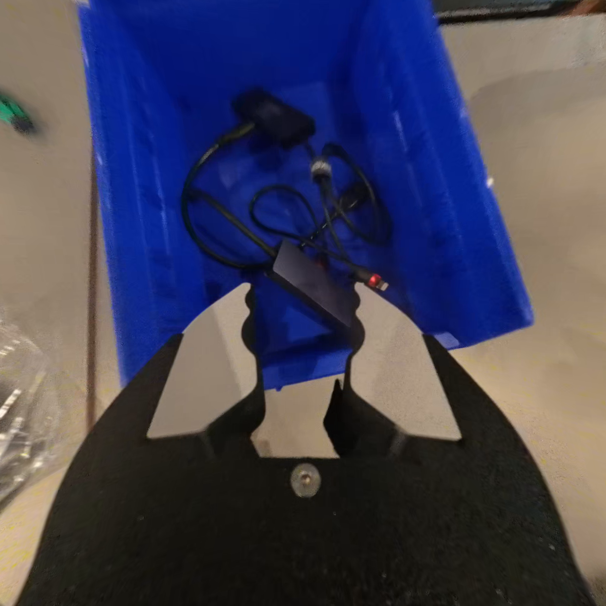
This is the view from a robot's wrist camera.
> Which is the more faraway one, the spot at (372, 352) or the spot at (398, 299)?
the spot at (398, 299)
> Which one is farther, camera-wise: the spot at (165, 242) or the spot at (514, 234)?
the spot at (514, 234)
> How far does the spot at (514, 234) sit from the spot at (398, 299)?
approx. 133 mm
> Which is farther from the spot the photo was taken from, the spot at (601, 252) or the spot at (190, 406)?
the spot at (601, 252)
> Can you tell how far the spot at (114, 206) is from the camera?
approx. 145 mm
